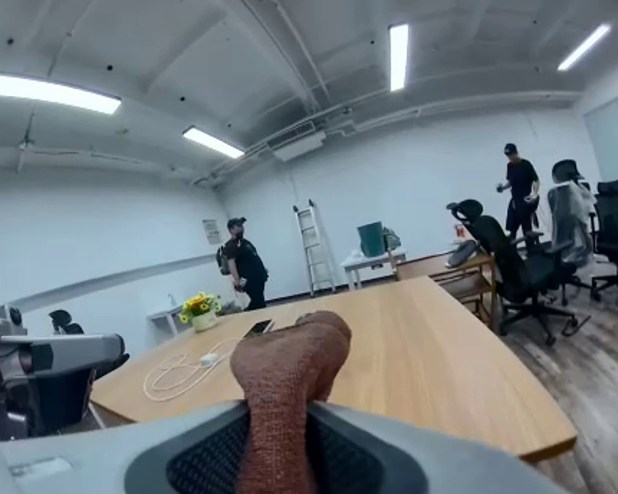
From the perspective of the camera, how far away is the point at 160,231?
3140mm

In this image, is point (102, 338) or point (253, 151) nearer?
point (102, 338)

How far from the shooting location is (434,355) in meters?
0.32

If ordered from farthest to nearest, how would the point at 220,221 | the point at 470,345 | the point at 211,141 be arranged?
the point at 220,221 > the point at 211,141 > the point at 470,345

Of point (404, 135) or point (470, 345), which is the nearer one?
point (470, 345)

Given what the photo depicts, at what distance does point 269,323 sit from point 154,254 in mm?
3152

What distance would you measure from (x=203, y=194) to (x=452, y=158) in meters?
4.89

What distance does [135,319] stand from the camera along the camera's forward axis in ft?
7.58

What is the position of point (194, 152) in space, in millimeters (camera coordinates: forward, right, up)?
(3619, -2017, 1805)

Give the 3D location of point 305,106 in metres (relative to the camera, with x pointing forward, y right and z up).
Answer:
(3.775, -0.012, 2.556)

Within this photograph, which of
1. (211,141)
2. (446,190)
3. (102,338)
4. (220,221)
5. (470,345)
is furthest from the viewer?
(220,221)

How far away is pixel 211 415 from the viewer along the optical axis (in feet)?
0.21

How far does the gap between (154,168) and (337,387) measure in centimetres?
418.5

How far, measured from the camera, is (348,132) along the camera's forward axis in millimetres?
3956

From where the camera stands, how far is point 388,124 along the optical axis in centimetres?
397.4

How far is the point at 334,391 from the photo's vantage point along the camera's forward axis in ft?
0.97

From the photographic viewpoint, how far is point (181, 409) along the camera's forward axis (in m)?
0.30

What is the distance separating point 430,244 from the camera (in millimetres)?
3808

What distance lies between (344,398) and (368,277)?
4.15 m

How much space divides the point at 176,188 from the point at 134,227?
1.29m

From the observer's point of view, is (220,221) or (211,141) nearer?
(211,141)

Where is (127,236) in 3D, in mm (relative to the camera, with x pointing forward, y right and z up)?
(2557, -2607, 272)

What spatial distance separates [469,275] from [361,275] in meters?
2.75
